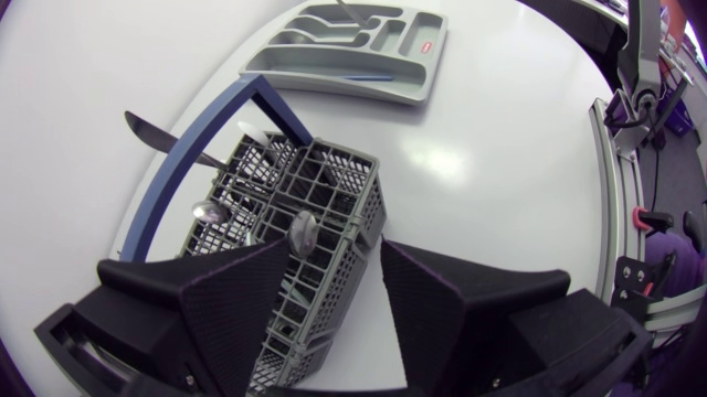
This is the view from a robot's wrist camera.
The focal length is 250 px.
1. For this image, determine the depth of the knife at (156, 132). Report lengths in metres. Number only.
0.163
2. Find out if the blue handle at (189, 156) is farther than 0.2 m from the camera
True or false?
False.
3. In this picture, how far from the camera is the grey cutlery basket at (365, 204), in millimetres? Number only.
183
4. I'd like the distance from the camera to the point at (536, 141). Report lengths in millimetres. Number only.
284
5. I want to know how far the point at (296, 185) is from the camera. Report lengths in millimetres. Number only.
203
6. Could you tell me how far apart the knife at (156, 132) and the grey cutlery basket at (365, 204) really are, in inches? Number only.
7.1
